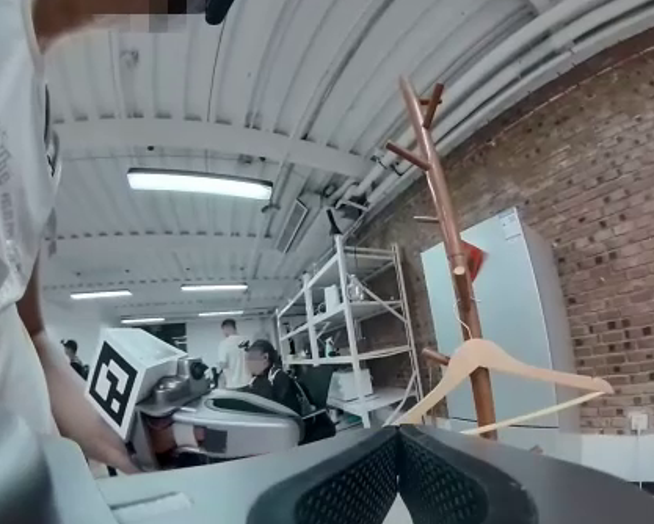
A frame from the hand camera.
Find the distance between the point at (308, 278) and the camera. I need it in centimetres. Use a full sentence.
In this image, the depth of the point at (308, 278) is roughly 280.9 cm.
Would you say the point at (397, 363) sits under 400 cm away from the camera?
yes
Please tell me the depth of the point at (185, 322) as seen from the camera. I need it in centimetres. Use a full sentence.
The z-distance from the camera to the point at (185, 322) is 503.8 cm.
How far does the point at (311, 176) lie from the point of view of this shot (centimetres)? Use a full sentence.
Looking through the camera, the point at (311, 176) is about 263.5 cm away.
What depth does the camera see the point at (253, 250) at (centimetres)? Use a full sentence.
Measured from the camera, the point at (253, 250) is 379.9 cm away.
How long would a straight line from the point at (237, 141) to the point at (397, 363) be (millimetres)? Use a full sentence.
Taking depth into account, the point at (237, 141) and the point at (397, 363) are 2467 mm apart.
